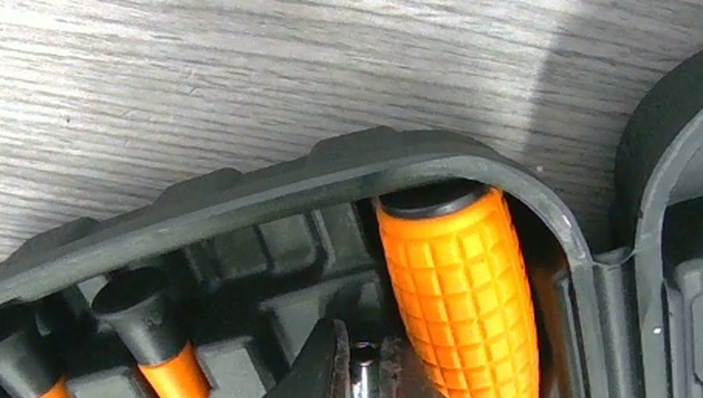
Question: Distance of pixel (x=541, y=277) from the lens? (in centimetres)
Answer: about 12.5 cm

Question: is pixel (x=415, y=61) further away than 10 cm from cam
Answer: yes

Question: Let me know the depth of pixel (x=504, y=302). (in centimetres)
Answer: about 11.9 cm

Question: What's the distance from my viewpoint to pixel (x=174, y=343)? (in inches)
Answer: about 5.2 in

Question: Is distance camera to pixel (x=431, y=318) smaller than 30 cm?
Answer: yes

